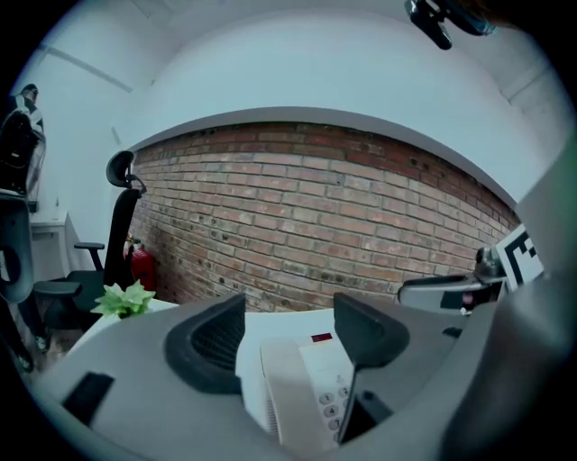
- Say the depth of pixel column 297, row 302. Answer in a sentence.
- I'd say 57.6cm.
- How far do you reckon pixel column 247, row 187 is from pixel column 280, row 333? Tell me briefly.
- ~57.6cm
- which one closer to camera, pixel column 256, row 284 or pixel column 280, row 333? Tell me briefly.
- Pixel column 280, row 333, it seems.
- Which one is more distant from the lens: pixel column 330, row 118 or pixel column 236, row 132? Tell me briefly.
- Pixel column 236, row 132, I'd say.
- Checking: how far is pixel column 236, row 132 from pixel column 330, row 118? Tell me briefly.
- approx 47.9cm
